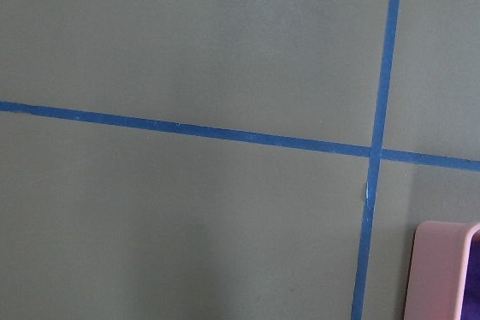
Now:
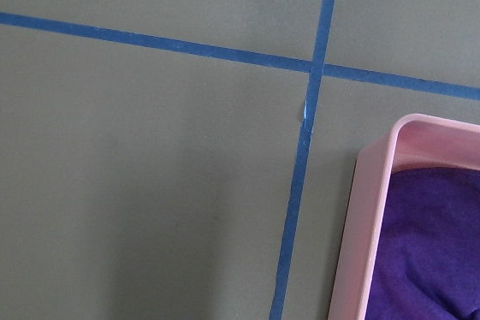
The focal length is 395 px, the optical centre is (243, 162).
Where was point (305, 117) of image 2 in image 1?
[368, 197]
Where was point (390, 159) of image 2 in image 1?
[464, 258]
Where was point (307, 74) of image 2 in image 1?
[367, 159]
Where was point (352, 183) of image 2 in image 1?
[412, 255]
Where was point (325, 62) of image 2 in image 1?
[383, 147]
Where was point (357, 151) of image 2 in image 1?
[415, 225]
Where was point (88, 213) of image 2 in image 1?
[178, 290]
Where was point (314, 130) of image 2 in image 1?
[375, 208]
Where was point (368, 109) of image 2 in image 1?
[422, 187]
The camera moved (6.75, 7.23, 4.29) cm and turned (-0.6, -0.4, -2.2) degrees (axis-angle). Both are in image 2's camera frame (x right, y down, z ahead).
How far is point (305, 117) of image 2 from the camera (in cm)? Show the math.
Same point in image 1: (368, 197)
Lens distortion: small
Without the rotation = (368, 197) rotated by (0.6, 0.4, 2.2) degrees = (370, 198)
Parallax in y = 198 - 117 = 81 px
Pixels from centre = 198 - 162 = 36 px
Depth = (focal length · move down - pixels from centre · move ahead) / parallax = (395 · 7.23 - 36 · 4.29) / 81 = (2855.85 - 154.44) / 81 = 2701.41 / 81 = 33.4 cm
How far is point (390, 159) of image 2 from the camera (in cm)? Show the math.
Same point in image 1: (464, 258)
Lens distortion: small
Without the rotation = (464, 258) rotated by (0.6, 0.4, 2.2) degrees = (463, 262)
Parallax in y = 262 - 159 = 103 px
Pixels from centre = 262 - 162 = 100 px
Depth = (focal length · move down - pixels from centre · move ahead) / parallax = (395 · 7.23 - 100 · 4.29) / 103 = (2855.85 - 429) / 103 = 2426.85 / 103 = 23.6 cm
